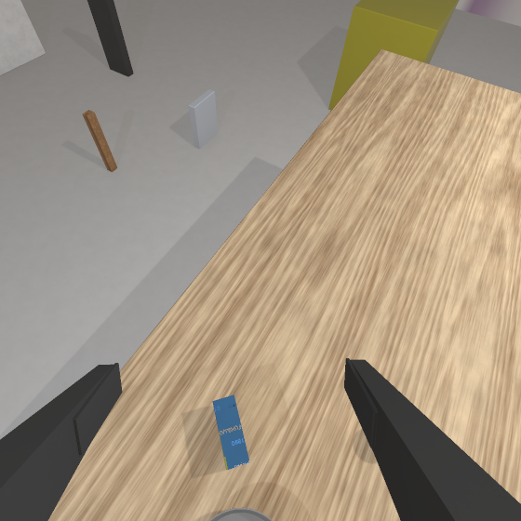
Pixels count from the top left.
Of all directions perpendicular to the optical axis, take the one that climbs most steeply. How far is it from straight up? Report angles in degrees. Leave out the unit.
58
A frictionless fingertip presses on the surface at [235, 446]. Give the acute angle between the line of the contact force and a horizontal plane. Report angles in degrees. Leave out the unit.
90
